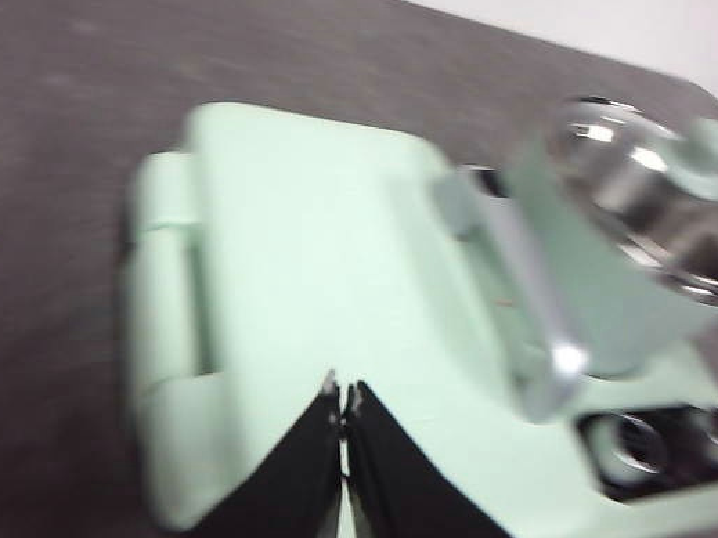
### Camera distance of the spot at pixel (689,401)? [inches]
around 15.9 inches

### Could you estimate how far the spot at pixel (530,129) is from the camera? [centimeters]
around 68.2 centimeters

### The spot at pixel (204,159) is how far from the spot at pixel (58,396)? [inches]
around 5.2 inches

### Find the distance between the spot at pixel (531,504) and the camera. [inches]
around 10.4 inches

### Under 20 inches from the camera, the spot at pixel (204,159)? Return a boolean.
true

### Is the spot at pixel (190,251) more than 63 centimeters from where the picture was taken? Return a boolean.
false

